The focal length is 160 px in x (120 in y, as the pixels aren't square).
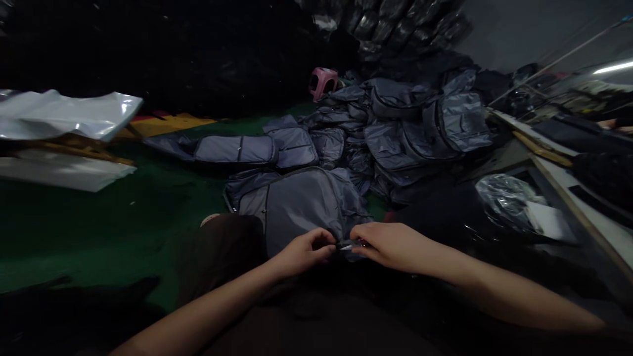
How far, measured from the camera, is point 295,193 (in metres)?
0.433

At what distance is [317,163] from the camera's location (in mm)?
1176

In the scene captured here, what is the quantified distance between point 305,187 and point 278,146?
34.89 inches

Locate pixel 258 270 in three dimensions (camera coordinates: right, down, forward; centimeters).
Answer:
(-9.5, 18.2, 23.6)

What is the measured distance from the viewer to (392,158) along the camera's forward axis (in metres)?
1.046

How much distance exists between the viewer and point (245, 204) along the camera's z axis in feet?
1.987

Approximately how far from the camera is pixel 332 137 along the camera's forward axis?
1232 millimetres

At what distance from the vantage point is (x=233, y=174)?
95.9 cm

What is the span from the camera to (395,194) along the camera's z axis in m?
1.179

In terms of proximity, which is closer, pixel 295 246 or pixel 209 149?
pixel 295 246

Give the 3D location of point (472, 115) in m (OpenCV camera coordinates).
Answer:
(0.938, -0.530, 0.961)

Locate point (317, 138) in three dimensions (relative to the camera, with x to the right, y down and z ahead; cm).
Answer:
(-2.7, -44.6, 128.3)

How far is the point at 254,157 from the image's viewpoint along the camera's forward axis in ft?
3.351

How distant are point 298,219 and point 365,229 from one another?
0.646 ft

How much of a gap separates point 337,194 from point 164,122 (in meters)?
1.640

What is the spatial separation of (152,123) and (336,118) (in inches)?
55.75

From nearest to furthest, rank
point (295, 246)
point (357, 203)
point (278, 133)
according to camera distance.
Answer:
point (295, 246) < point (357, 203) < point (278, 133)

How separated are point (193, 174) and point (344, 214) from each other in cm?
103.1

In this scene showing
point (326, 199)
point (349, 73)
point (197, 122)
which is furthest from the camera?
point (349, 73)

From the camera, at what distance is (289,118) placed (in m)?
1.436

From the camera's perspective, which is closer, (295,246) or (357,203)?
(295,246)

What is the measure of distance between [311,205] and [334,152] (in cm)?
86.3
